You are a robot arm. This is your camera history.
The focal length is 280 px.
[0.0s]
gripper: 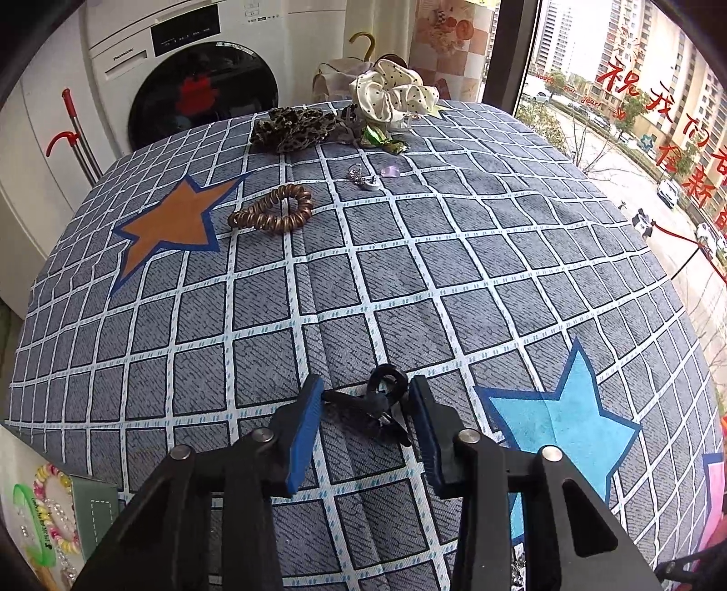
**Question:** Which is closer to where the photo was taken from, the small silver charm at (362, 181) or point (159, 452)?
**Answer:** Point (159, 452).

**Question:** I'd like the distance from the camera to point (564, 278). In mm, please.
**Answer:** Roughly 170 millimetres.

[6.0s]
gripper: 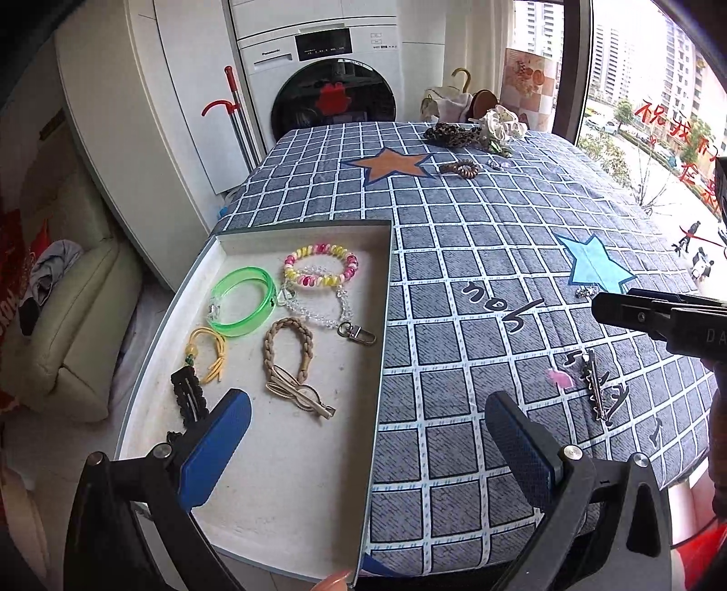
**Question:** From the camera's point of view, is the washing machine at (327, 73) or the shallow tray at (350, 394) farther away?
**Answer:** The washing machine.

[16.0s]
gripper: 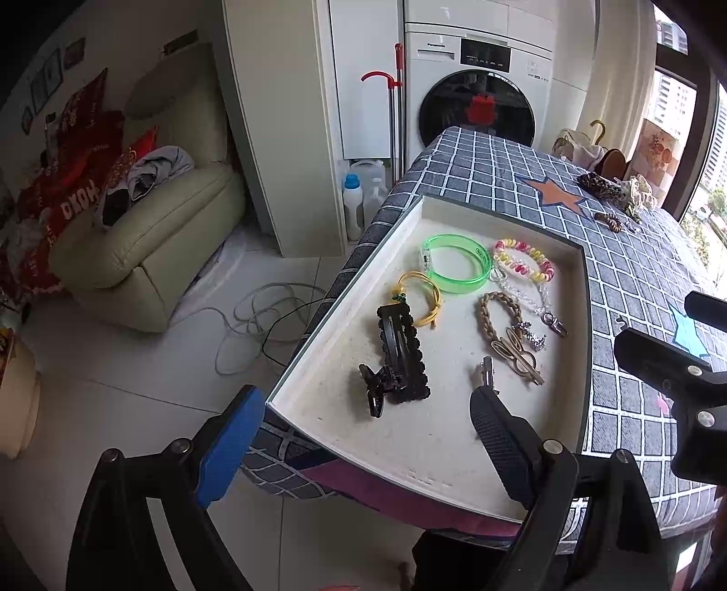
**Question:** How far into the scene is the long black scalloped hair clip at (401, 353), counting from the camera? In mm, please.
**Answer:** Roughly 214 millimetres.

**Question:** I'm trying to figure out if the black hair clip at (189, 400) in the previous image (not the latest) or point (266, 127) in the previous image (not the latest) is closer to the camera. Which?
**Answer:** The black hair clip at (189, 400) in the previous image (not the latest).

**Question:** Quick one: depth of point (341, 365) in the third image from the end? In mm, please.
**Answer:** Roughly 134 millimetres.

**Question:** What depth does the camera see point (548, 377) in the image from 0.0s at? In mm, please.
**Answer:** Roughly 130 millimetres.

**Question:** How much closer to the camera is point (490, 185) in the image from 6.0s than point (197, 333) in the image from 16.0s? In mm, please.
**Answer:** 562 millimetres.

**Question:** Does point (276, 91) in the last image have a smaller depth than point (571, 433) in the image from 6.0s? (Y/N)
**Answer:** N.

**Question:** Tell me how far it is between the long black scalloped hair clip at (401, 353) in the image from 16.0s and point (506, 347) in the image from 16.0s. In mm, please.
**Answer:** Roughly 88 millimetres.

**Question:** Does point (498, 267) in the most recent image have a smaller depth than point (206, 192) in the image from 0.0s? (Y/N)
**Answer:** N.

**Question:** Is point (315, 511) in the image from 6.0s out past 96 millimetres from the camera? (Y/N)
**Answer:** Y.

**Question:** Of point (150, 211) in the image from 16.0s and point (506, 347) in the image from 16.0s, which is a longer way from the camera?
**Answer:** Point (150, 211) in the image from 16.0s.

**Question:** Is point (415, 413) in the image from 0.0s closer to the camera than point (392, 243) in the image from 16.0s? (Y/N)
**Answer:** Y.

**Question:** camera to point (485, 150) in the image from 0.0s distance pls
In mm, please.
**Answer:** Roughly 270 millimetres.

